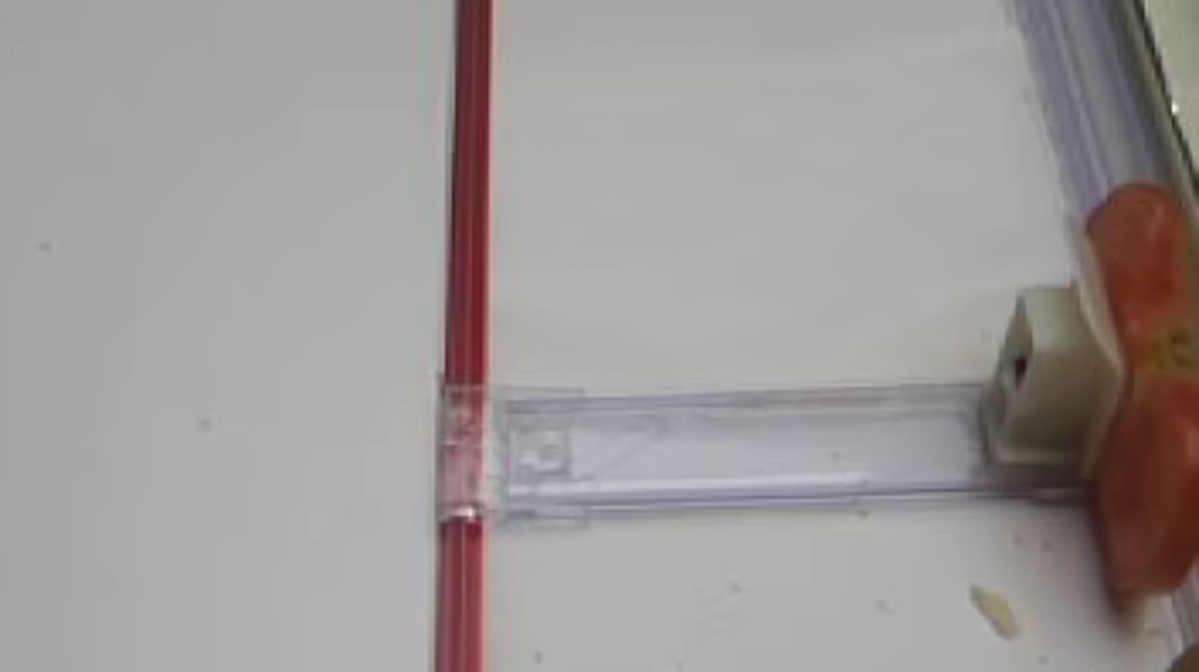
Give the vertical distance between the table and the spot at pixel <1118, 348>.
4.7 cm
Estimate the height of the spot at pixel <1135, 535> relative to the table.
2.9 cm
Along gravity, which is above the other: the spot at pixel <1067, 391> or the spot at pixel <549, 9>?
The spot at pixel <1067, 391>
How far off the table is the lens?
32.9 cm
